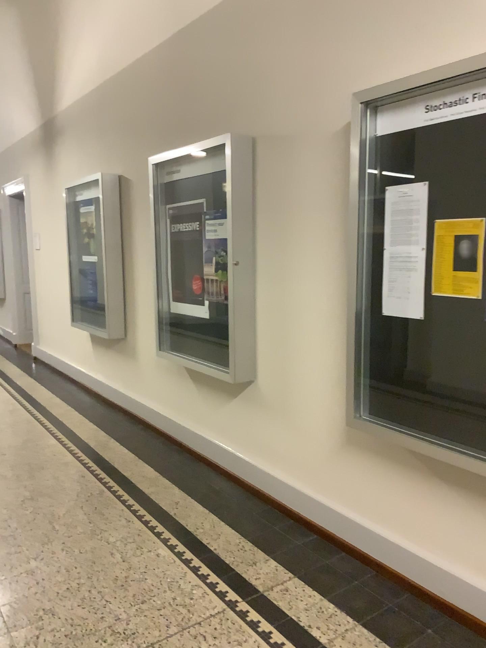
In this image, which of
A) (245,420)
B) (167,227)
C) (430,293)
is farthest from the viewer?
(167,227)

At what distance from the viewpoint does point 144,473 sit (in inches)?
146

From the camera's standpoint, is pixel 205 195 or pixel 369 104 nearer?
pixel 369 104

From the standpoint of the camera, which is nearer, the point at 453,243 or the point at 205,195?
the point at 453,243

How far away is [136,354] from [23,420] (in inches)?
47.6

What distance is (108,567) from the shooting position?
2.64 m

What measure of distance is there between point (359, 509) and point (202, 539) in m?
0.84

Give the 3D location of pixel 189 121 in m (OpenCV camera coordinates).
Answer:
(-0.36, -1.36, 3.77)

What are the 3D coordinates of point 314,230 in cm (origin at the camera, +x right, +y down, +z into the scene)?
(38, -45, 283)

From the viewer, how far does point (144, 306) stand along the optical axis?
15.0 feet

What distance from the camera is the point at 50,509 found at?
127 inches

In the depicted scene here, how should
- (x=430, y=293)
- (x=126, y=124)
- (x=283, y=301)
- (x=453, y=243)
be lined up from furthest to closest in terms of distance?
(x=126, y=124) → (x=283, y=301) → (x=430, y=293) → (x=453, y=243)

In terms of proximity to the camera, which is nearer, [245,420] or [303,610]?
[303,610]

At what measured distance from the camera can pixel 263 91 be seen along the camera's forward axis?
3.07m

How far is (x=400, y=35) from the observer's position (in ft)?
7.50

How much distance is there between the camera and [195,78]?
3.68m

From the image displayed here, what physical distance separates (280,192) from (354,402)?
48.4 inches

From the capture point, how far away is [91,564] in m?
2.66

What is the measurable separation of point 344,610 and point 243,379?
58.4 inches

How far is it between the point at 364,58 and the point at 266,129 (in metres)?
0.77

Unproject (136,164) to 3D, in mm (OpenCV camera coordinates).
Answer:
(-868, -1256, 4453)

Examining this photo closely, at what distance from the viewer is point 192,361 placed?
12.6 ft

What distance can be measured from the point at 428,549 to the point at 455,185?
5.11 ft
